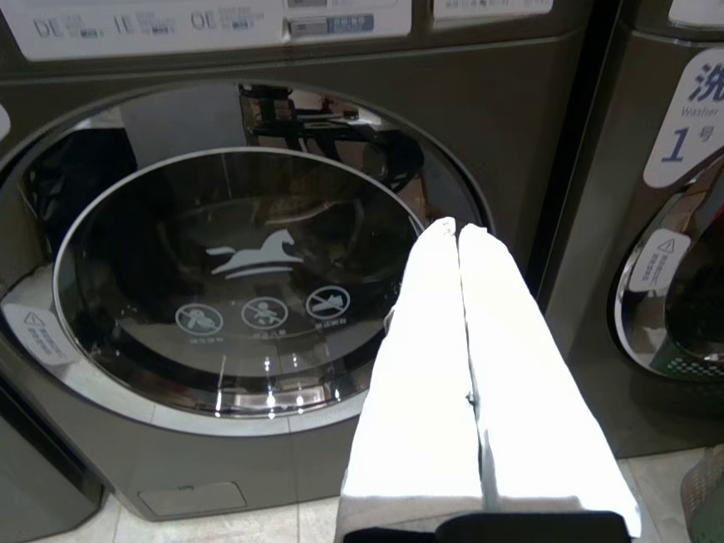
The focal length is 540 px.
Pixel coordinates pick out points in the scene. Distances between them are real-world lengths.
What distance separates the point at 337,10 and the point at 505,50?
15.3cm

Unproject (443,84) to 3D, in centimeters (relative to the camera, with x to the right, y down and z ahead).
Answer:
(7.3, -16.6, 48.1)

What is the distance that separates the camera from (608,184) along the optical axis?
590 mm

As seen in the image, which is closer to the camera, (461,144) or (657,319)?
(461,144)

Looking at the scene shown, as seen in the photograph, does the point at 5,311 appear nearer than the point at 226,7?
No

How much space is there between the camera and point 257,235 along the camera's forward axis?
594mm

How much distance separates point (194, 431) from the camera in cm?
81.2

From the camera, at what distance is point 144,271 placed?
607 millimetres

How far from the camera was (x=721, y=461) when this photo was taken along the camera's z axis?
106.6 centimetres

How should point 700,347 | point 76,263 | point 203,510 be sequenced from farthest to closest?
point 203,510, point 700,347, point 76,263

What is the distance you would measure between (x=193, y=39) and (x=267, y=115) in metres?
0.086

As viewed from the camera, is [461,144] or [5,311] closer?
[461,144]

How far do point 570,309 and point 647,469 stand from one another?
0.573 m

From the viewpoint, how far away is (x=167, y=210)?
554mm

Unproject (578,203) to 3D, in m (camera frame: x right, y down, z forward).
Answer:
(0.258, -0.081, 0.628)

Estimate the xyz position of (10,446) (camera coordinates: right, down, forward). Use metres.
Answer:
(-0.534, 0.267, 0.869)

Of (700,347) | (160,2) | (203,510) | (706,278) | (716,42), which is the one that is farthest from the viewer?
(203,510)

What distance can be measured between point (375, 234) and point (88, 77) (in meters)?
0.305

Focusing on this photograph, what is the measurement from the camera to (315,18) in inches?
16.53

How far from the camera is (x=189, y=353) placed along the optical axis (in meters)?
0.717

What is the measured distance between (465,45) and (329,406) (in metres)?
0.544

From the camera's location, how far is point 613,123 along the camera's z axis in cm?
54.2

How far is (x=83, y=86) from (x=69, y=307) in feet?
0.914
